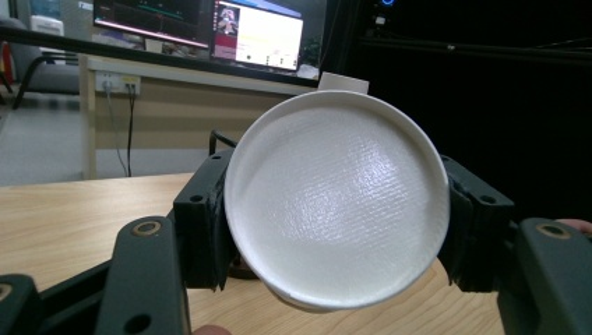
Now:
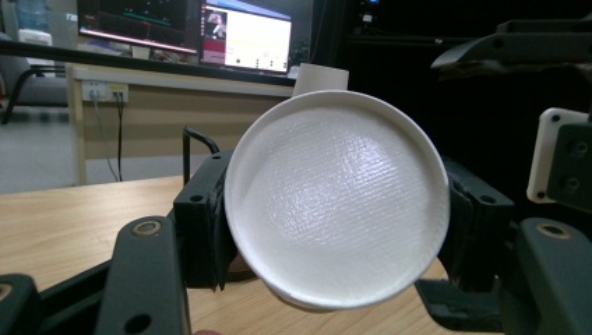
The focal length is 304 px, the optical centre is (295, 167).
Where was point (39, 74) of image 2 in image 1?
[50, 61]
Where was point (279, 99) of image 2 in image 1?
[285, 98]
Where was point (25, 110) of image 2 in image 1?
[35, 97]
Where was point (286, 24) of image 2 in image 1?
[298, 22]
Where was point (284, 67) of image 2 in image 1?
[293, 65]
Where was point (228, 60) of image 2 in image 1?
[239, 56]
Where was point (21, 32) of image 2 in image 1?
[34, 19]
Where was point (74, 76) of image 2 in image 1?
[88, 66]
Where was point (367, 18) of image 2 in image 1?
[380, 21]
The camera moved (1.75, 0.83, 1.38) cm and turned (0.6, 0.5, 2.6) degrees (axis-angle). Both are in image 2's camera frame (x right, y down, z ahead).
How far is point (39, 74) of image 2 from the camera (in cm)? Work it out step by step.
Match in image 1: (50, 61)
Lens distortion: small
Corrected for the turn = (50, 61) rotated by (-0.6, -0.5, -2.6) degrees = (42, 75)
Shift in x = 42 − 39 = 3 px, too small to triangulate
Depth ≈ 295.8 cm
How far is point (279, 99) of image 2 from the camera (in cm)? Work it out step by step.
Match in image 1: (285, 98)
Lens distortion: small
Corrected for the turn = (285, 98) rotated by (-0.6, -0.5, -2.6) degrees = (279, 102)
Shift in y = 102 − 99 = 3 px, too small to triangulate
Depth ≈ 185.3 cm
